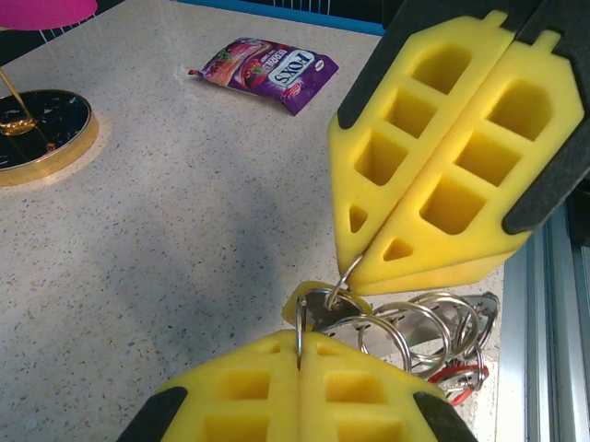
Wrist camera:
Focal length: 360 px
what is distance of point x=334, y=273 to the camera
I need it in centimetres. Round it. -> about 30 cm
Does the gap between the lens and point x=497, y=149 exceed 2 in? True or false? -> true
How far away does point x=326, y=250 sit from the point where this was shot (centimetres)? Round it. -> about 32 cm
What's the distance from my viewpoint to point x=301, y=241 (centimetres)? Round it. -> about 32 cm
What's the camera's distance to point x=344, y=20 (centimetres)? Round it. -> about 64 cm
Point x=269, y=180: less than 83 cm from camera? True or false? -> true
